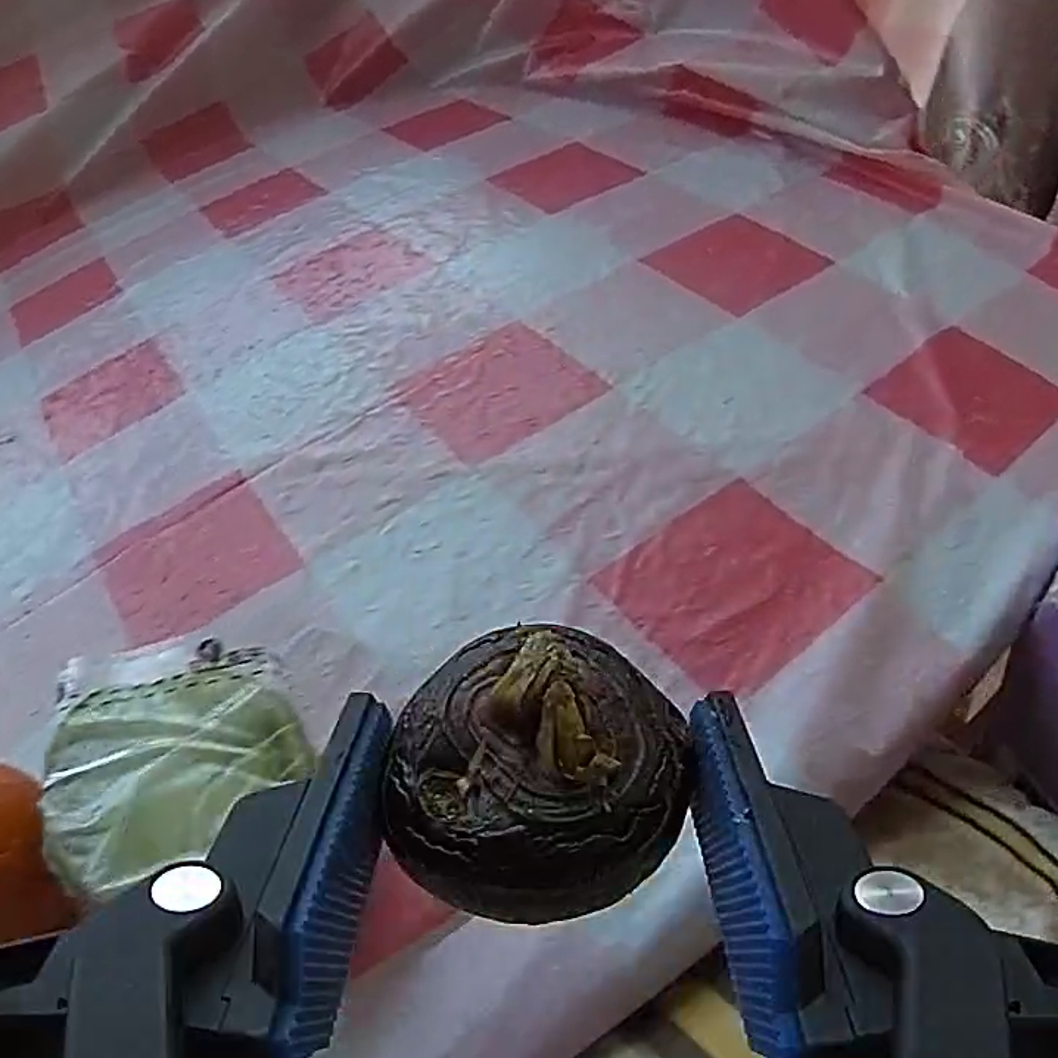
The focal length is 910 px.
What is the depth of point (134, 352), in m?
0.353
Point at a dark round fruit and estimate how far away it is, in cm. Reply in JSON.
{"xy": [537, 772], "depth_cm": 10.5}
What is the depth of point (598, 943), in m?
0.171
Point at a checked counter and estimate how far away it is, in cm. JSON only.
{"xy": [320, 345], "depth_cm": 33.5}
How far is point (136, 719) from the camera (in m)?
0.178
